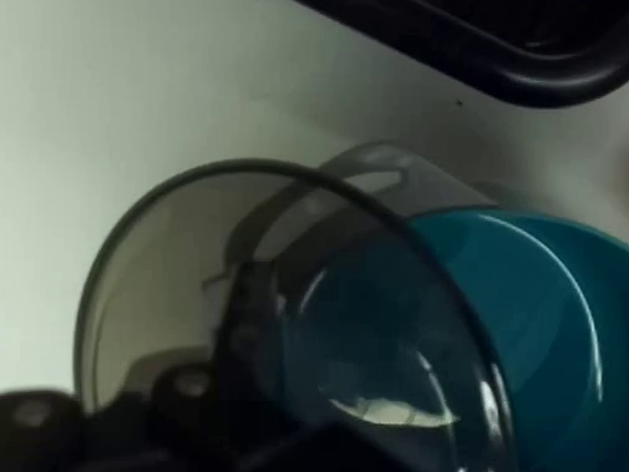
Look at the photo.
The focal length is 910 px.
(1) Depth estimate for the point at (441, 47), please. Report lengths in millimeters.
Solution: 233 millimeters
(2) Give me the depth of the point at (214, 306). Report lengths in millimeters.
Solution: 196 millimeters
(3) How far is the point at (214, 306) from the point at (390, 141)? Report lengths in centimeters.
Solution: 9.3 centimeters
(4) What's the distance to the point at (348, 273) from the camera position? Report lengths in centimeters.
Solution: 18.0 centimeters
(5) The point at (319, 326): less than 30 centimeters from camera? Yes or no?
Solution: yes
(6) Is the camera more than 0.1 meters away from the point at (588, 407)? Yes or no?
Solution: yes
